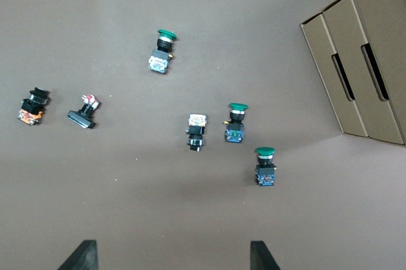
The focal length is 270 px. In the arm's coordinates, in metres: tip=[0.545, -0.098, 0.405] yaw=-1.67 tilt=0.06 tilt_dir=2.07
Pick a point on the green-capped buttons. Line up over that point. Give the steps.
Green-capped buttons: at (266, 165)
Spot straight below the gripper: (189, 148)
Error right in the image ≈ 0.159 m
Error up in the image ≈ -0.036 m
Image right, in the arm's axes = (cos(yaw), sin(yaw)) = (cos(-1.67), sin(-1.67)) = (-0.099, -0.995)
Image up, in the arm's axes = (-sin(yaw), cos(yaw)) = (0.995, -0.099)
Move = error right * image right + error up * image up = 0.159 * (-0.099, -0.995) + (-0.036) * (0.995, -0.099) = (-0.052, -0.155) m
Target = tip + move = (0.545, -0.098) + (-0.052, -0.155) = (0.493, -0.253) m
Length of the move = sqrt((-0.052)^2 + (-0.155)^2) = 0.163 m
Lined up to begin with (within 0.02 m)? 0.163 >= 0.02, so no
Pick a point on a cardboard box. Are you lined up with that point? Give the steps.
Cardboard box: at (361, 65)
Spot straight below the gripper: (189, 148)
Error right in the image ≈ 0.266 m
Error up in the image ≈ 0.146 m
Image right, in the arm's axes = (cos(yaw), sin(yaw)) = (cos(-1.67), sin(-1.67)) = (-0.099, -0.995)
Image up, in the arm's axes = (-sin(yaw), cos(yaw)) = (0.995, -0.099)
Move = error right * image right + error up * image up = 0.266 * (-0.099, -0.995) + 0.146 * (0.995, -0.099) = (0.119, -0.279) m
Target = tip + move = (0.545, -0.098) + (0.119, -0.279) = (0.664, -0.377) m
Length of the move = sqrt(0.119^2 + (-0.279)^2) = 0.303 m
Lined up (within 0.02 m)? 0.303 >= 0.02, so no
